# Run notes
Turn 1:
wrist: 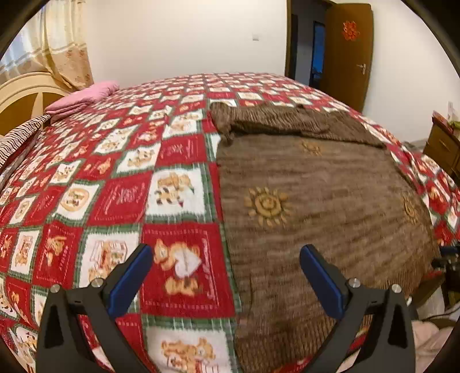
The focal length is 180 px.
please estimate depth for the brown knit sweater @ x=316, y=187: 8.3 inches
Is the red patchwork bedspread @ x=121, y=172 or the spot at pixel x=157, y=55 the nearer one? the red patchwork bedspread @ x=121, y=172
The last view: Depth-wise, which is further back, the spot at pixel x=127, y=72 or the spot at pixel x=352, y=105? the spot at pixel x=352, y=105
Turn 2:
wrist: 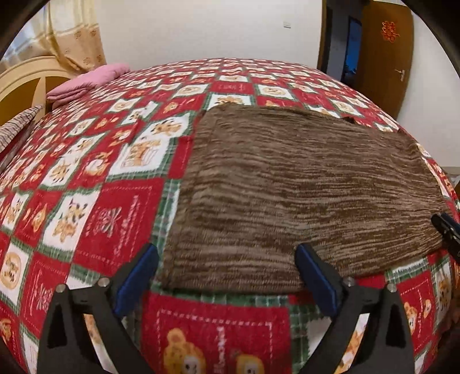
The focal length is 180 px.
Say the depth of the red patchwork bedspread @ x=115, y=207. 5.6 inches
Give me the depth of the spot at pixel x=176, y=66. 28.1 inches
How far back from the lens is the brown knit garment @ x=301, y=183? 5.6 inches
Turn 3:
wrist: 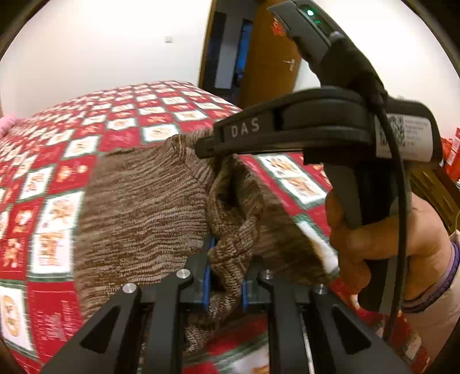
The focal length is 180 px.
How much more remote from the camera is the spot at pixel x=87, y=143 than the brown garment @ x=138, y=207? 5.7 inches
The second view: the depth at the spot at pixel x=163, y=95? 14.2 inches
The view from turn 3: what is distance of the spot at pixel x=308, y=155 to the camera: 2.8 inches
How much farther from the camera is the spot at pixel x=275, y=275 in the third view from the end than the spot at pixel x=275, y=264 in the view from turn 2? 1.6 inches
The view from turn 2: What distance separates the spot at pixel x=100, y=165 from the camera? 7.6 inches
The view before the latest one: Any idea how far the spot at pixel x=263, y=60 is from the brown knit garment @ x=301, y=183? 46.6 inches
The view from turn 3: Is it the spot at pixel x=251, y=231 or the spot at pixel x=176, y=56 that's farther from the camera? the spot at pixel x=176, y=56
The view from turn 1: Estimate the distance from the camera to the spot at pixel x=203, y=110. 16.5 inches
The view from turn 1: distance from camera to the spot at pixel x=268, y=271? 5.8 inches
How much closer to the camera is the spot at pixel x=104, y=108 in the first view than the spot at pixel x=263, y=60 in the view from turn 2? 10.5 inches
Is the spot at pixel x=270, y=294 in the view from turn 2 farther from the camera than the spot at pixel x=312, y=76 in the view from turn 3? nope
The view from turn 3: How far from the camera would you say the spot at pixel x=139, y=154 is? 7.4 inches
